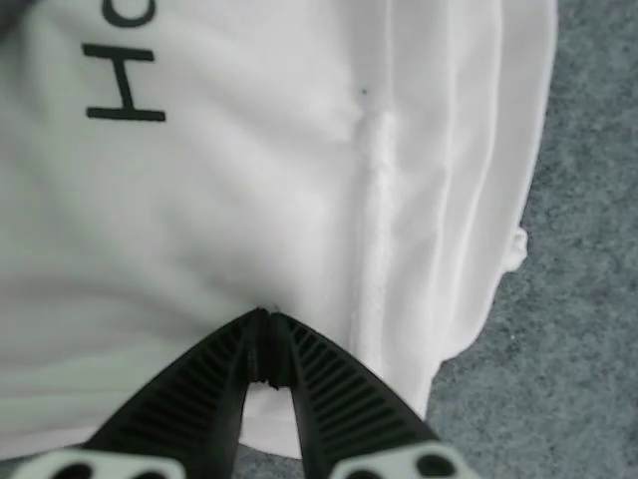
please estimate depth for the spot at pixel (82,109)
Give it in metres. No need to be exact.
It's about 0.12 metres away.
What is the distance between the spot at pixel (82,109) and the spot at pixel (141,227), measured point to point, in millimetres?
~35 millimetres
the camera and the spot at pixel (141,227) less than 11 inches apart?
yes
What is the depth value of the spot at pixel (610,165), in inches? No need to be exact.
About 5 inches.
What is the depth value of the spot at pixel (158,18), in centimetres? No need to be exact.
That's 12 centimetres.
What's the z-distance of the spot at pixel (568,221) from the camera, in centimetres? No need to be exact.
14 centimetres or so.
